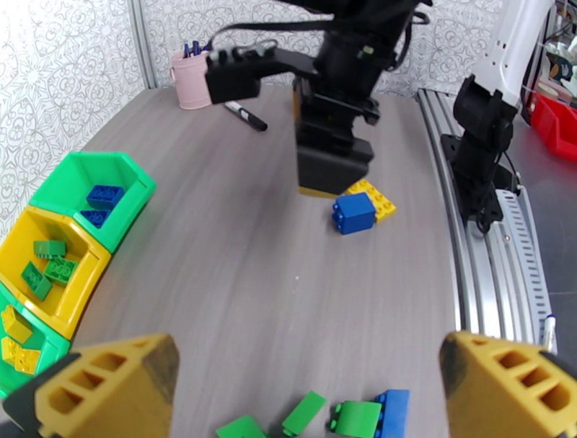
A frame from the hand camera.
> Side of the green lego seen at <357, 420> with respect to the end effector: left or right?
Right.
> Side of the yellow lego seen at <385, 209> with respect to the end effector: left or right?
Right.
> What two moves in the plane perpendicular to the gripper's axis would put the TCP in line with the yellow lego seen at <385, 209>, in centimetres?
Right: 10.1 centimetres and down: 8.0 centimetres.
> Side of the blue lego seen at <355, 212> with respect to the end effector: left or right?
Right.
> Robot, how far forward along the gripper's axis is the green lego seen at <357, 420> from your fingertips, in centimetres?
About 3.1 centimetres.
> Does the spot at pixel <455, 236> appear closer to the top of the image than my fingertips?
Yes.
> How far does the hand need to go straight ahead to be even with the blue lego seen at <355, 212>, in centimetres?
About 23.1 centimetres.
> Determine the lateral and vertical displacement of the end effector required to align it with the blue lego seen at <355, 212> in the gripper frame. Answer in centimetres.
Right: 5.8 centimetres and down: 6.8 centimetres.
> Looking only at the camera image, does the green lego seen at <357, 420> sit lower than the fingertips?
Yes.
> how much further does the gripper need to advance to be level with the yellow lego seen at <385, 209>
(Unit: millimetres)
About 260 millimetres.
